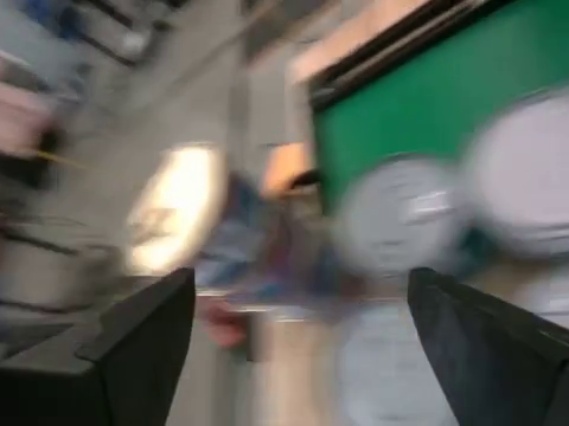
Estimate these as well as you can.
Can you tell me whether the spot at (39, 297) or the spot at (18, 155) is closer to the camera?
spot at (39, 297)
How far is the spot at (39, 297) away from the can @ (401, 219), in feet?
12.4
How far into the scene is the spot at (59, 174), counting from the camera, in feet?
14.7
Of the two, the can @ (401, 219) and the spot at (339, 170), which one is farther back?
spot at (339, 170)
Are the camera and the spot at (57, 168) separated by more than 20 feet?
no
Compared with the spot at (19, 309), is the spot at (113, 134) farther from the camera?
yes
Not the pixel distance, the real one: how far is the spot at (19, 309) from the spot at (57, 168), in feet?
8.2
